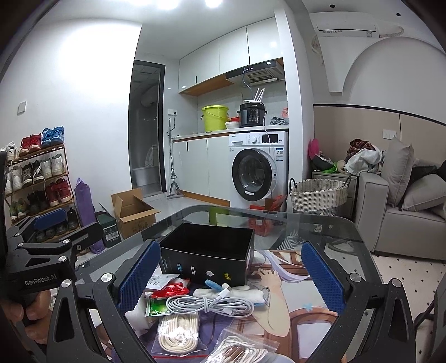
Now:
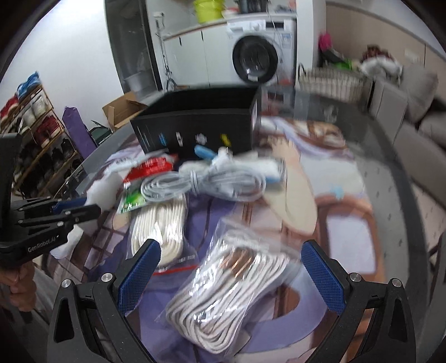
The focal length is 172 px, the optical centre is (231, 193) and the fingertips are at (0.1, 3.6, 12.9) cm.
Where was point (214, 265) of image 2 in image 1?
[220, 354]
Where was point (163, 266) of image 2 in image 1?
[184, 353]
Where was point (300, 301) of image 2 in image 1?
out of view
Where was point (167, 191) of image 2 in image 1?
[186, 308]
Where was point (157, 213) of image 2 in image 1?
[179, 321]
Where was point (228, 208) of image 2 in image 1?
[228, 321]
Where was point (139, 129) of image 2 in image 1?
[161, 255]
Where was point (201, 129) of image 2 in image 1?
[209, 267]
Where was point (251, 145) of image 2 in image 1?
[245, 280]
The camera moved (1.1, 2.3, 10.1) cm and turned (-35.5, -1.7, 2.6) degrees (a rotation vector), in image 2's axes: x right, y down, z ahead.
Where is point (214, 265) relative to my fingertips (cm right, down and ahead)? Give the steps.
In image 1: (220, 354)
Lens distortion: too large to triangulate
Depth ≈ 12.0 cm
Right of the camera ≈ -1.3 cm
Down from the camera ≈ 5.4 cm
Offset = (right, down, depth) − fingertips = (-1.3, 5.4, 12.0) − (0.1, 3.6, 12.9) = (-1.4, 1.8, -0.9) cm
Between the fingers? maybe
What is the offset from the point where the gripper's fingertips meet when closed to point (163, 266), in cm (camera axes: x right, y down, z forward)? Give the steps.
In image 1: (184, 353)
Lens distortion: too large to triangulate
Depth ≈ 13.2 cm
Right of the camera ≈ -5.9 cm
Down from the camera ≈ 6.4 cm
Offset = (right, down, depth) − fingertips = (-5.9, 6.4, 13.2) − (0.1, 3.6, 12.9) = (-6.0, 2.8, 0.3) cm
Between the fingers? no
